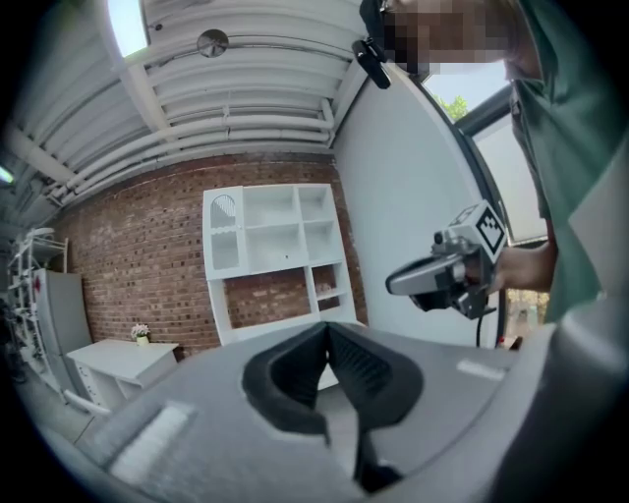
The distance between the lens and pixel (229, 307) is 1133 millimetres.
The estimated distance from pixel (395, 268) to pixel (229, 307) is 1424 millimetres.
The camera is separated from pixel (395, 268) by 1067 millimetres.
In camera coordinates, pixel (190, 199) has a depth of 1124 millimetres.
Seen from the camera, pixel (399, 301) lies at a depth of 1055 millimetres.
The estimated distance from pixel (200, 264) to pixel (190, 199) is 648 millimetres.
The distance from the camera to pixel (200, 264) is 1103 millimetres.
